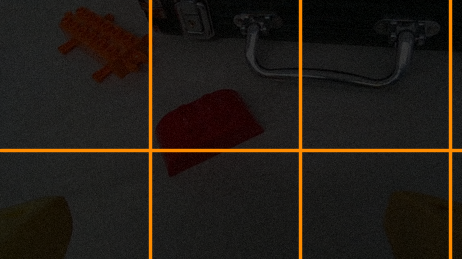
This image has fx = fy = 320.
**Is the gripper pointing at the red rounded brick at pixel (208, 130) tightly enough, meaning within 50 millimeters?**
Yep.

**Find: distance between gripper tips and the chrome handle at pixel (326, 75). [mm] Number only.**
138

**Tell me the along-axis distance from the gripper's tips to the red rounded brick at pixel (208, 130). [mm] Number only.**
89

